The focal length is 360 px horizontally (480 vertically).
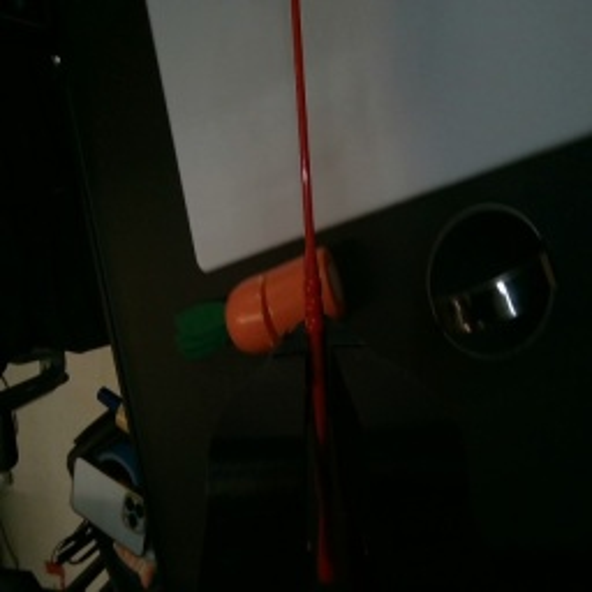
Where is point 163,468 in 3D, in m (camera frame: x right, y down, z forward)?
(-0.118, 0.112, 0.314)

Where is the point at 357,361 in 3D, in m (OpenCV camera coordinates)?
(0.017, 0.014, 0.103)

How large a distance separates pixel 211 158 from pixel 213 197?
2.1 centimetres

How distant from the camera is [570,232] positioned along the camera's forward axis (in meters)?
0.181

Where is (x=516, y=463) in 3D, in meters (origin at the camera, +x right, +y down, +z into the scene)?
(0.124, 0.071, 0.203)

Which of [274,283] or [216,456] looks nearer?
[216,456]

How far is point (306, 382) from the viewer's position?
9.7cm

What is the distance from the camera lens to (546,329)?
190 millimetres

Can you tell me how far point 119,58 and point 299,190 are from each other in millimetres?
172

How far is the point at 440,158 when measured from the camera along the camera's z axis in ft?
0.651

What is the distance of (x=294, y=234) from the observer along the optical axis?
0.780 ft

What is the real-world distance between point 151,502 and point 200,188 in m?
0.217

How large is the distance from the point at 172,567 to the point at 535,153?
363 mm

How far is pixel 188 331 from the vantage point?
226mm

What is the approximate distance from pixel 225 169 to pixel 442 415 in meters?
0.212

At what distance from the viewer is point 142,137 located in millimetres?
279

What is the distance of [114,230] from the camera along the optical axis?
0.994 ft

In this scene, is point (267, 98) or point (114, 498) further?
point (114, 498)

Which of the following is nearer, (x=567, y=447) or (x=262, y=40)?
(x=567, y=447)

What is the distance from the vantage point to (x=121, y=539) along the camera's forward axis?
565 millimetres

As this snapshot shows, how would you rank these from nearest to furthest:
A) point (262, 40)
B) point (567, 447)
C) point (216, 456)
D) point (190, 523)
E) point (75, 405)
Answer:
point (216, 456)
point (567, 447)
point (262, 40)
point (190, 523)
point (75, 405)

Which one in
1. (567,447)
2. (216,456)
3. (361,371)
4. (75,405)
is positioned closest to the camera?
(216,456)

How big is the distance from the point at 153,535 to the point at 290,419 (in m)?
0.312
